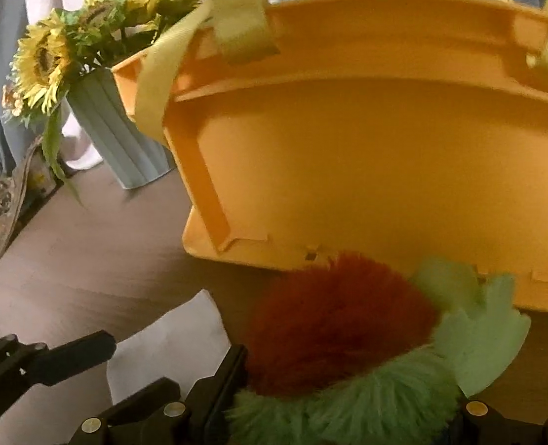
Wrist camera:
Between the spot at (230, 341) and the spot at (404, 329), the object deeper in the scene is the spot at (230, 341).
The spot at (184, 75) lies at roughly 4.6 inches from the camera.
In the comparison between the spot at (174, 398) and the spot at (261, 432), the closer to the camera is the spot at (261, 432).
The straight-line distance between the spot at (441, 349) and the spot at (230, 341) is 4.2 inches.
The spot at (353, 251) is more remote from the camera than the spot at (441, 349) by 3.0 inches.
